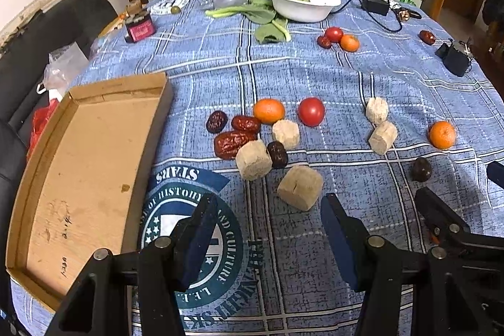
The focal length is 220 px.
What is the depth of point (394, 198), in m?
0.193
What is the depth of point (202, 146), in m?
0.232
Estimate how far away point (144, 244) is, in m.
0.168
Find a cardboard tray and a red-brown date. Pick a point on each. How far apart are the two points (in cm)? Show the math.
Cardboard tray: at (83, 186), depth ≈ 19.2 cm
Red-brown date: at (226, 142), depth ≈ 20.8 cm
Gap across the image ≈ 18.8 cm
Depth gap = 20.8 − 19.2 = 1.6 cm
Total distance = √(gap across the image² + depth gap²) = √(18.8² + 1.6²) = 18.9 cm
